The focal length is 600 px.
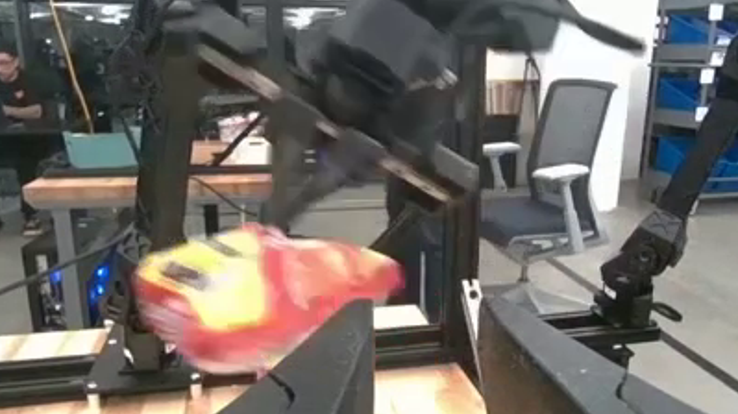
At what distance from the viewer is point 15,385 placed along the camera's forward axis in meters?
0.660

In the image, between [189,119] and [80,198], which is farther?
[80,198]

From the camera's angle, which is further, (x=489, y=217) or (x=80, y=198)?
(x=489, y=217)

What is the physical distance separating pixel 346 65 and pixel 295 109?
0.039 metres

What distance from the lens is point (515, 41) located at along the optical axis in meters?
0.357

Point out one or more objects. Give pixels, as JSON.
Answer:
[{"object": "bag", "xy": [256, 292]}]

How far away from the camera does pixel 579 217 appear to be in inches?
102.39

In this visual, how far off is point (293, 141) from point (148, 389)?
434 millimetres

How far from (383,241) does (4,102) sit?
3.679 m

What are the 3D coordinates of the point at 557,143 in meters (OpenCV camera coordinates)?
(0.829, -0.280, 2.620)

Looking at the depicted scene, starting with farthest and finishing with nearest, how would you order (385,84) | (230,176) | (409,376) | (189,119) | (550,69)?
(550,69), (230,176), (409,376), (189,119), (385,84)

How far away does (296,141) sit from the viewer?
13.76 inches

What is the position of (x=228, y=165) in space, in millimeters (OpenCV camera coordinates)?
(-483, -142, 2074)

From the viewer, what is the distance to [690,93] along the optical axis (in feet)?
15.128

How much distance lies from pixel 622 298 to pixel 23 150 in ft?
12.431

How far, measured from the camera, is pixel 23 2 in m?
3.765

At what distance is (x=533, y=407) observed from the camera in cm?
7.8

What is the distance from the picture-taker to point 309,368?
7.6 centimetres
